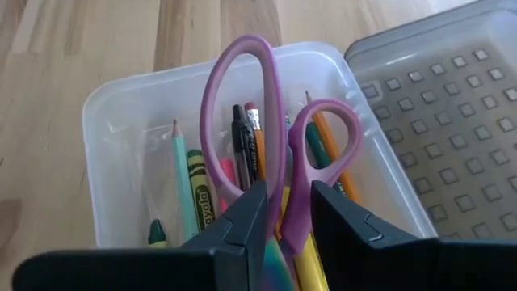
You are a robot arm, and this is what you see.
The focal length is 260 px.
If you packed items into a bag while scanning the picture left to right, would the printed wrapper @ (203, 194) go in after the dark green pencil @ (315, 145)? Answer in JSON.
Answer:
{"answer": "no"}
Is more or less of the ribbed greyish hinged lid @ (452, 106) found on the photo's right half than on its left half? Answer in JSON.
Answer:
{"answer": "more"}
Would the horizontal pixel coordinate of the centre be smaller than that of the ribbed greyish hinged lid @ (452, 106)? Answer in JSON.
Answer:
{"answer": "yes"}
If your eyes travel down the frame, which of the printed wrapper @ (203, 194) or the small purple-handled scissors @ (243, 106) is the final one they meet? Answer in JSON.
Answer:
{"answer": "the printed wrapper"}
